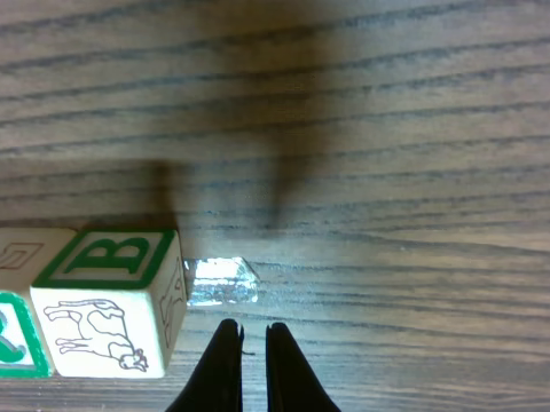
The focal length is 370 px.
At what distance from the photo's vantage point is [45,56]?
0.091m

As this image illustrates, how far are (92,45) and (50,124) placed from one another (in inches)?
0.99

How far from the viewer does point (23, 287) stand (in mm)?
88

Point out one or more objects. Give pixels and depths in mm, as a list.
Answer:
- end cube (114, 303): 88 mm

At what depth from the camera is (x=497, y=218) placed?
0.366ft

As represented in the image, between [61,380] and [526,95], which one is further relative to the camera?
[61,380]

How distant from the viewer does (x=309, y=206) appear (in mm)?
110

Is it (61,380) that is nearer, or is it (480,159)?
(480,159)

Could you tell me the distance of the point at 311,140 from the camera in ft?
0.332

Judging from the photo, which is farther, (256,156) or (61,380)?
(61,380)

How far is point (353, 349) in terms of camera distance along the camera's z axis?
0.135 m

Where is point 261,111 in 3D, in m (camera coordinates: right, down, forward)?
(-0.004, -0.025, 0.098)

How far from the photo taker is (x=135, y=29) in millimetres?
89

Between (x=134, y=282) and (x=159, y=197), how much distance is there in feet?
0.092

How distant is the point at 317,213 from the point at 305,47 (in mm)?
46

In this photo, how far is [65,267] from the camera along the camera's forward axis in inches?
3.71

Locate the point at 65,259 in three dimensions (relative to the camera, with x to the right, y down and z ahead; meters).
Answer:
(-0.056, 0.014, 0.098)

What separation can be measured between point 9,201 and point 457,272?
0.141 meters
